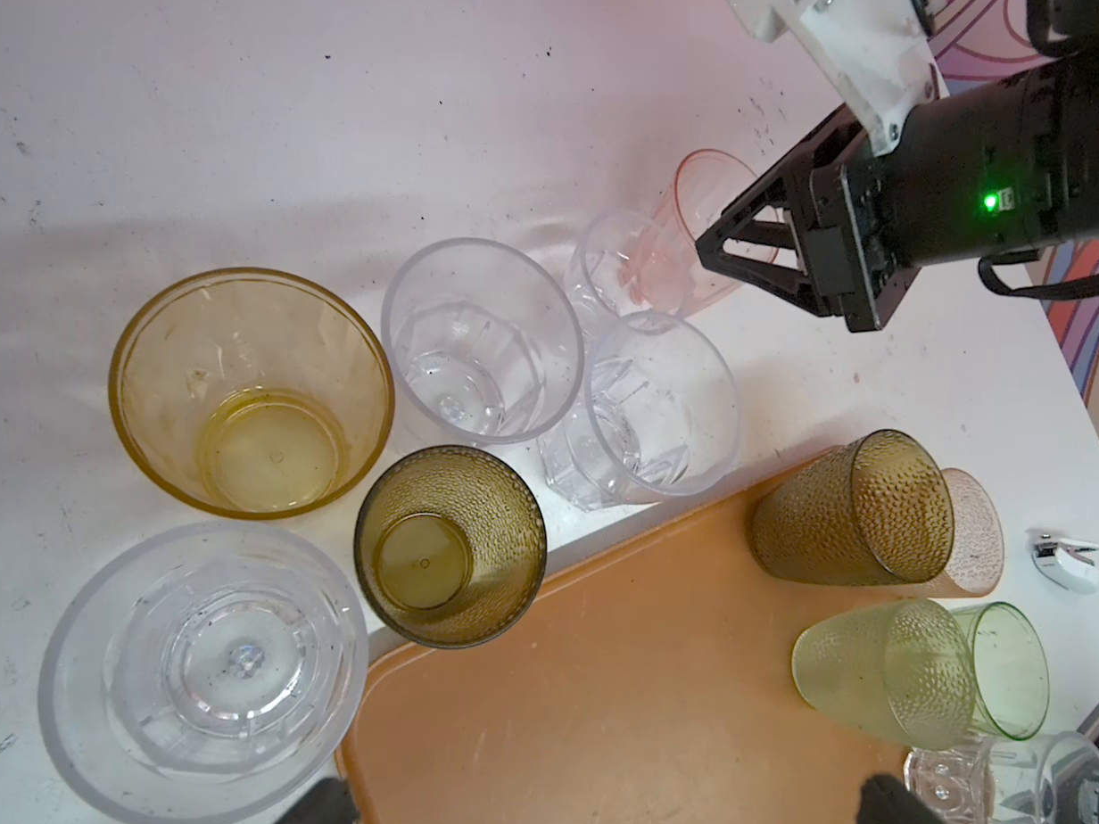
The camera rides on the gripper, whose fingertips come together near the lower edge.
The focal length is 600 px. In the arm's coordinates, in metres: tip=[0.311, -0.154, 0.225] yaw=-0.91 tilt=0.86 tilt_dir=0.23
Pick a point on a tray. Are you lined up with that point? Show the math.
Tray: pixel (604, 786)
Where the gripper would land if lowered vertically: (401, 723)
Error right in the picture ≈ 0.102 m
Error up in the picture ≈ -0.033 m
Picture right, in the arm's axes = (cos(yaw), sin(yaw)) = (cos(-0.91), sin(-0.91)) = (0.614, -0.790)
Picture up, in the arm's axes = (-sin(yaw), cos(yaw)) = (0.790, 0.614)
Move = error right × picture right + error up × picture up = 0.102 × (0.614, -0.790) + (-0.033) × (0.790, 0.614) = (0.037, -0.101) m
New position = tip + move = (0.311, -0.154) + (0.037, -0.101) = (0.348, -0.255) m
Length of the move = √(0.037² + (-0.101)²) = 0.108 m
Lined up (within 0.02 m)? 0.108 ≥ 0.02, so no
